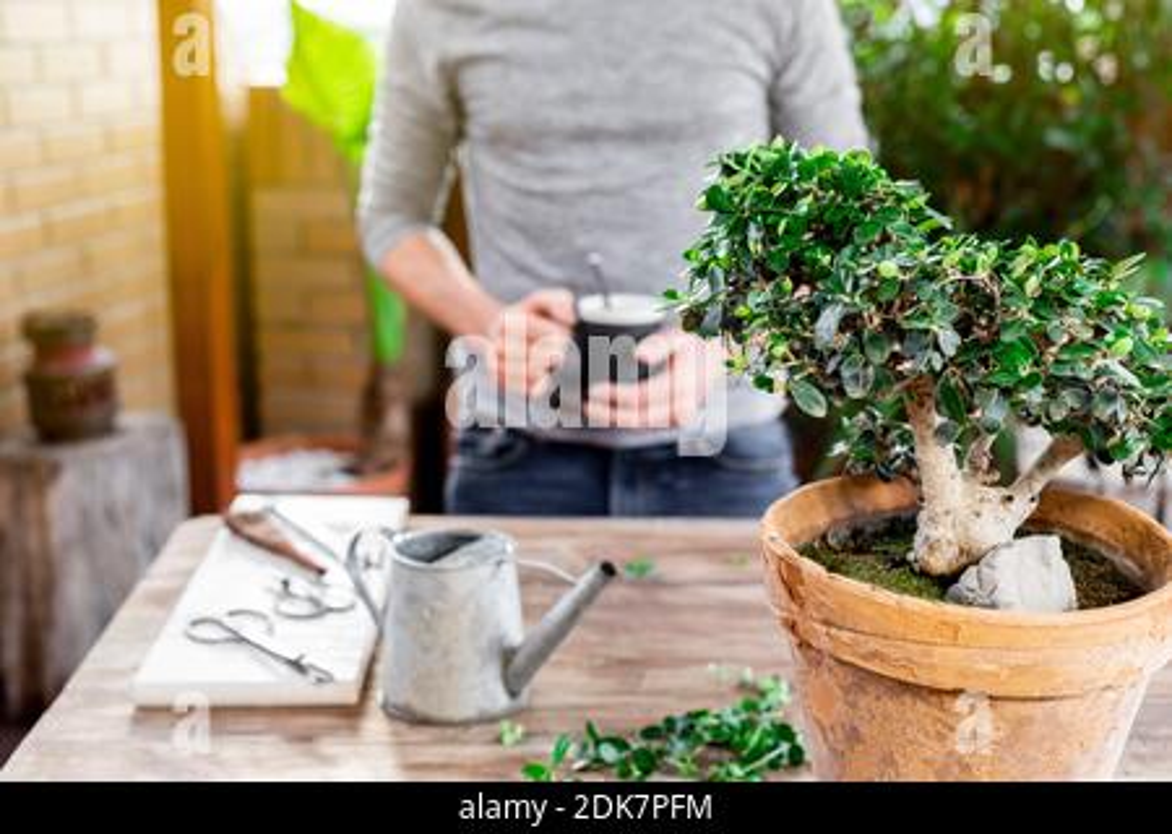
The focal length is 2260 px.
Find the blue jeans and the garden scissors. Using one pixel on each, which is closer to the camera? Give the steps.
Blue jeans: pixel (618, 475), depth ≈ 228.3 cm
Garden scissors: pixel (253, 639), depth ≈ 180.0 cm
Compare the depths: 180.0 < 228.3
Closer: garden scissors
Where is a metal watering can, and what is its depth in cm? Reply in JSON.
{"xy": [462, 624], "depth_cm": 169.2}
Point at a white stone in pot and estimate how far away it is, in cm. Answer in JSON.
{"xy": [1019, 579], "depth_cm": 144.0}
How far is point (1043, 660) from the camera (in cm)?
138.1
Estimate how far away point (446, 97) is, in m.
2.346
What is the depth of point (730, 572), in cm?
202.0
